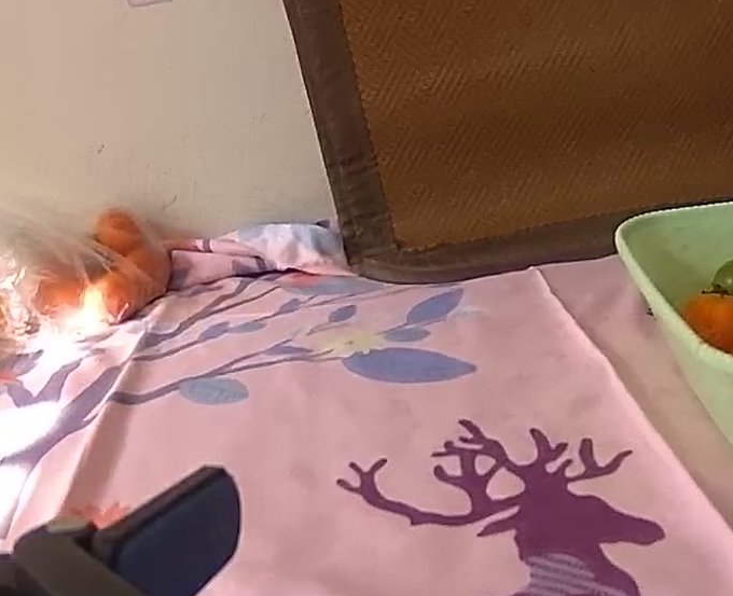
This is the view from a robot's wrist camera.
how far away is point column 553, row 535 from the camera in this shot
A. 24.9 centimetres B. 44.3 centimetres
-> A
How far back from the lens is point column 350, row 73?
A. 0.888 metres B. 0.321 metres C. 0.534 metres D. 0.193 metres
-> C
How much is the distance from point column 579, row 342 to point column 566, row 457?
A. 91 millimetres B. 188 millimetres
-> A
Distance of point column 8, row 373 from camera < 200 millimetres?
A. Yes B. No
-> B
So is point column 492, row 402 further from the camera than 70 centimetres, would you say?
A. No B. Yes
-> A
